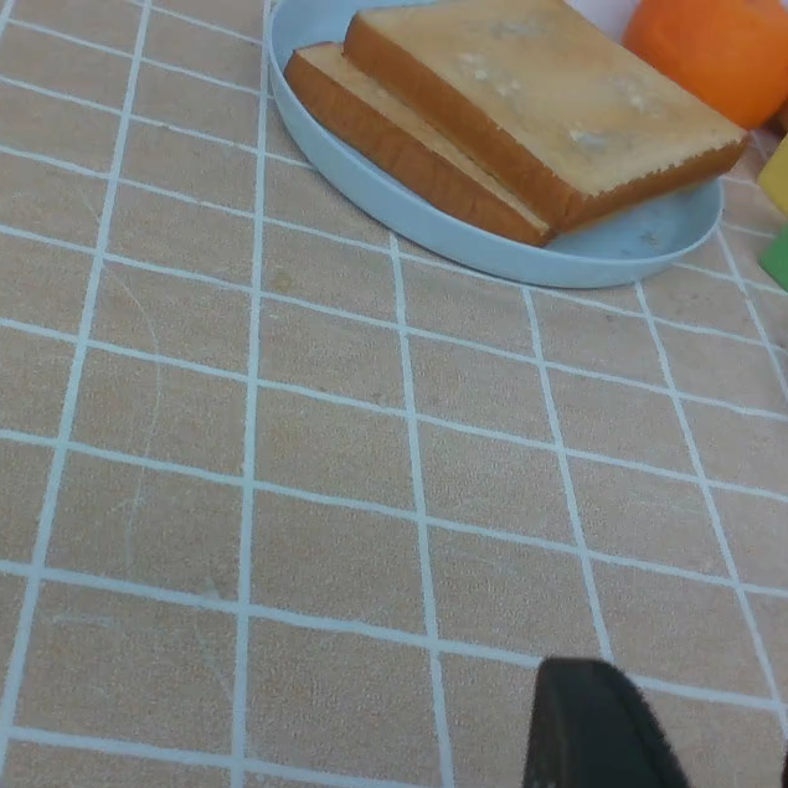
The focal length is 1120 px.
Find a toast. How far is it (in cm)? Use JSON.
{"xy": [361, 113], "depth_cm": 39.7}
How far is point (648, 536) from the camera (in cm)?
32.7
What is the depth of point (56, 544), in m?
0.26
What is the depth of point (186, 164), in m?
0.38
